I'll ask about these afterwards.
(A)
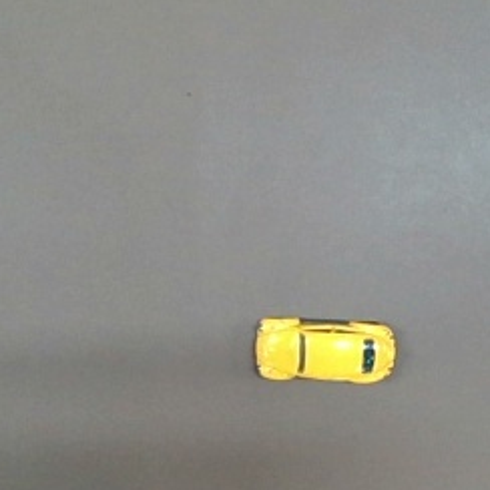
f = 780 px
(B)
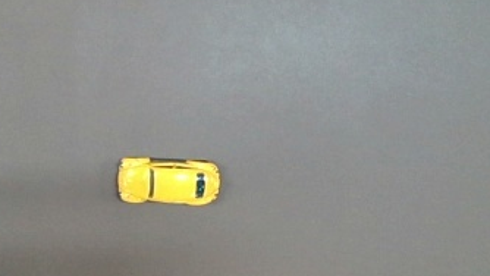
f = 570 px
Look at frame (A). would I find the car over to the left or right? right
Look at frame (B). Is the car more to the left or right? left
